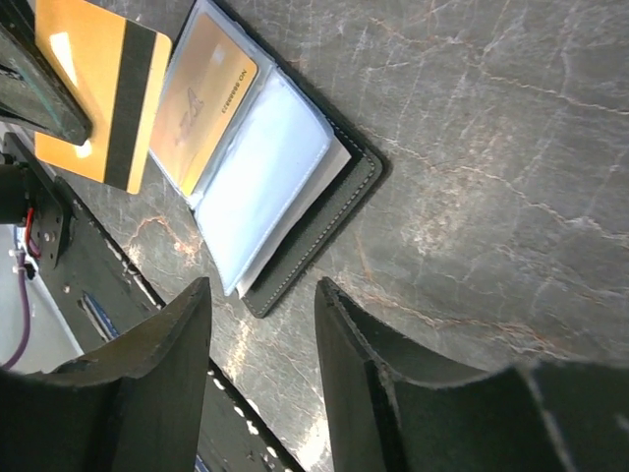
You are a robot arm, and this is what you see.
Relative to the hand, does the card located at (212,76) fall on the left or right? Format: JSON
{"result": "left"}

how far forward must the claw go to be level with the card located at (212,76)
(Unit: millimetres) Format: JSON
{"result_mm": 125}

